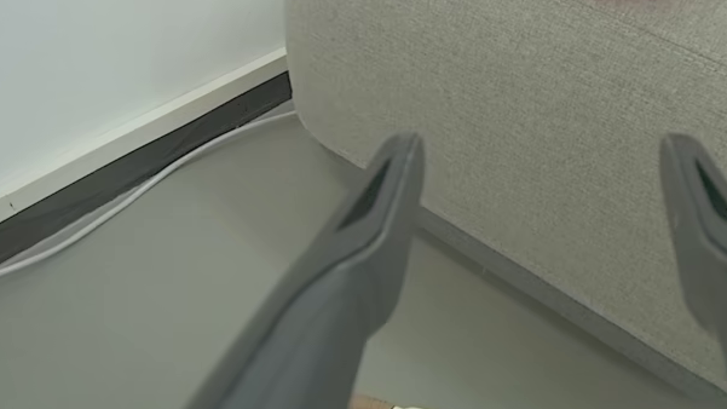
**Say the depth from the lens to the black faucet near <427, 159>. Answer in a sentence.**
I'd need a view that shows the black faucet, and this one doesn't.

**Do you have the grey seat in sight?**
Yes.

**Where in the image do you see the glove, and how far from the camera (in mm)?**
I can't see the glove here.

